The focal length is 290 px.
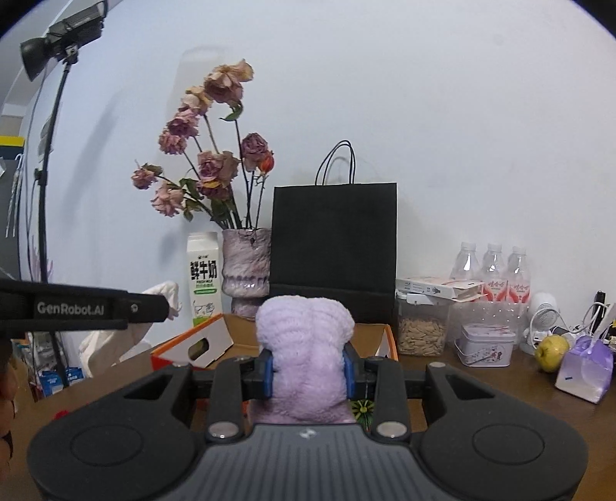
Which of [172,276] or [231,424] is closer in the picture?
[231,424]

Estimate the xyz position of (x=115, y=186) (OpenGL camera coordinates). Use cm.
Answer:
(-75.0, 35.5, -88.0)

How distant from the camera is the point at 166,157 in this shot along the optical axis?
0.77 m

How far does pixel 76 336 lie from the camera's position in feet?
3.75

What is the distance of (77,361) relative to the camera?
1.19 m

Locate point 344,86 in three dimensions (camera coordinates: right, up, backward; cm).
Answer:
(8.5, 46.3, -57.5)

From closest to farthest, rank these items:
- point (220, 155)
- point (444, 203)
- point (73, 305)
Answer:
point (73, 305) → point (220, 155) → point (444, 203)

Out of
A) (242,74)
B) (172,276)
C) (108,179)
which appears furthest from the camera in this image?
(108,179)

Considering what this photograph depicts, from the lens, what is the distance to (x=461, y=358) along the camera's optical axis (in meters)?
0.48

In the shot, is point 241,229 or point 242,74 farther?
point 241,229

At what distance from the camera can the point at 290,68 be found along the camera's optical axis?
608 mm

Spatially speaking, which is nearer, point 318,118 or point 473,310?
point 473,310

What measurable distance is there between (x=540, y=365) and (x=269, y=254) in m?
0.59

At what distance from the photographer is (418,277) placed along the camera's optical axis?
0.55m

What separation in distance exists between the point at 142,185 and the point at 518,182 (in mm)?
878

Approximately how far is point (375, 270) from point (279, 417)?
434mm

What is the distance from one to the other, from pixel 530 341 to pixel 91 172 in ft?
5.37

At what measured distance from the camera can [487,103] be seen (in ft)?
1.54

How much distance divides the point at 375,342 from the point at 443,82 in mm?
603

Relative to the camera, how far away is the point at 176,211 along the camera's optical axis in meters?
0.55

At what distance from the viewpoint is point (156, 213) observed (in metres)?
0.81

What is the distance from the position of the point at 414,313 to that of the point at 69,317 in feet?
1.73

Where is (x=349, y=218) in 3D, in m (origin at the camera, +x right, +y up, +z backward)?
(0.074, 0.109, -0.516)
